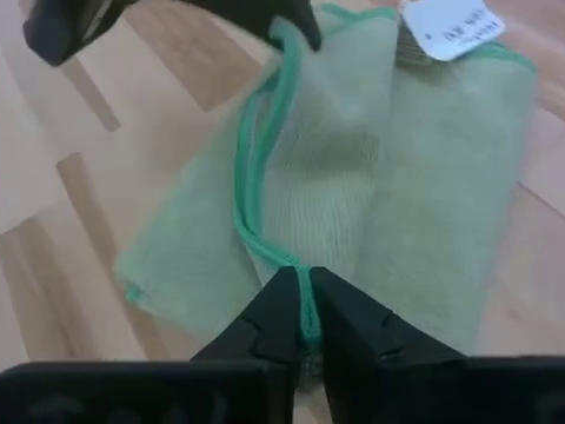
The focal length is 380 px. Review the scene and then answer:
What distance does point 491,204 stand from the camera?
17.0cm

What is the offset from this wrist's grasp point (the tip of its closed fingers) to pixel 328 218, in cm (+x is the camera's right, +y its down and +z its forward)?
(1.2, -1.7, 3.6)

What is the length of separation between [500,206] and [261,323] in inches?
5.58

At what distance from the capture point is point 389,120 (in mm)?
192

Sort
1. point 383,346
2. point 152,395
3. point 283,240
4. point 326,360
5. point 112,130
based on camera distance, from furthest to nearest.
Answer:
point 112,130 → point 283,240 → point 326,360 → point 383,346 → point 152,395

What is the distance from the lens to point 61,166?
21.1 cm

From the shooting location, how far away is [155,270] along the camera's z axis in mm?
165

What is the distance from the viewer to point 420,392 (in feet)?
0.145

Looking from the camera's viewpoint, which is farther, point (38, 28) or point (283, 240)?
point (38, 28)

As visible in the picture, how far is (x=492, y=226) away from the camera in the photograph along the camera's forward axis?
16.6cm

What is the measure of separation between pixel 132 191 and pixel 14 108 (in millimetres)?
120

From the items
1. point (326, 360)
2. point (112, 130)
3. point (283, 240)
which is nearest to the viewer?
point (326, 360)

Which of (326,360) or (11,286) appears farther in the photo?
(11,286)

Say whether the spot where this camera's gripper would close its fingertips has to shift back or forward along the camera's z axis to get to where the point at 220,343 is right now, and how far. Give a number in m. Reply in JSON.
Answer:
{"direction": "back", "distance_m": 0.047}

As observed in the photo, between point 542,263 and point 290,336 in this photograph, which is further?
point 542,263

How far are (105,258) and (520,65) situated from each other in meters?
0.223

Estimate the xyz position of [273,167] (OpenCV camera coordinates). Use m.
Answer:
(-0.004, -0.018, 0.158)

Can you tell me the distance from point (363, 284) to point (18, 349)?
0.498 ft

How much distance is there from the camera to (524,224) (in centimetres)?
16.6

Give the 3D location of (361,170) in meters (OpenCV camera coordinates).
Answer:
(0.033, -0.018, 0.162)

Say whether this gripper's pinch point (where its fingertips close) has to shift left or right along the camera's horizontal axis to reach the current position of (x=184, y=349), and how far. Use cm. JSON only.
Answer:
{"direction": "left", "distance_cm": 4.6}

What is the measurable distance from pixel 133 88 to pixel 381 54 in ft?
0.497

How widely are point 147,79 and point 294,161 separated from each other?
0.454 feet

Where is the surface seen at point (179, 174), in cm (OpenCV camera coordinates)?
(-5.4, -1.9, 19.9)

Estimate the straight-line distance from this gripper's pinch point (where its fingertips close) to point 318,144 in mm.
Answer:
67

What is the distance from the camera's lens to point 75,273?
0.579 ft

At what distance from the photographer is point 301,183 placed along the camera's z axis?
0.154 metres
